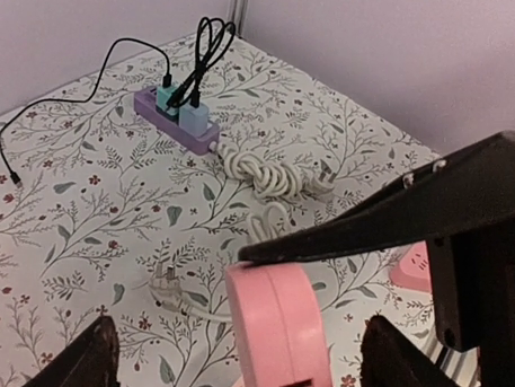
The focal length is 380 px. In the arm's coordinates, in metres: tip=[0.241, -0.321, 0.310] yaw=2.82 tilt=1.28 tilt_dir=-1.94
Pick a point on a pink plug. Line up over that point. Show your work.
Pink plug: pixel (272, 339)
Where the gripper would land: (240, 340)
Error right in the picture ≈ 0.003 m
Error up in the picture ≈ -0.007 m
Picture right, in the arm's axes = (cos(yaw), sin(yaw)) = (cos(2.82), sin(2.82)) = (-0.949, 0.316)
Picture up, in the arm's axes = (-sin(yaw), cos(yaw)) = (-0.316, -0.949)
Move = error right × picture right + error up × picture up = 0.003 × (-0.949, 0.316) + (-0.007) × (-0.316, -0.949) = (-0.001, 0.008) m
Goal = tip + move = (0.241, -0.321) + (-0.001, 0.008) = (0.240, -0.313) m
Length of the move = √((-0.001)² + 0.008²) = 0.008 m
Lined up before moving (within 0.02 m)? 0.008 < 0.02, so yes
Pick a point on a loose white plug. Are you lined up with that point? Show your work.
Loose white plug: pixel (167, 284)
Where the gripper would land: (240, 340)
Error right in the picture ≈ -0.032 m
Error up in the picture ≈ 0.153 m
Picture right, in the arm's axes = (cos(yaw), sin(yaw)) = (cos(2.82), sin(2.82)) = (-0.949, 0.316)
Picture up, in the arm's axes = (-sin(yaw), cos(yaw)) = (-0.316, -0.949)
Move = error right × picture right + error up × picture up = -0.032 × (-0.949, 0.316) + 0.153 × (-0.316, -0.949) = (-0.018, -0.155) m
Goal = tip + move = (0.241, -0.321) + (-0.018, -0.155) = (0.223, -0.476) m
Length of the move = √((-0.018)² + (-0.155)²) = 0.156 m
Lined up (within 0.02 m)? 0.156 ≥ 0.02, so no
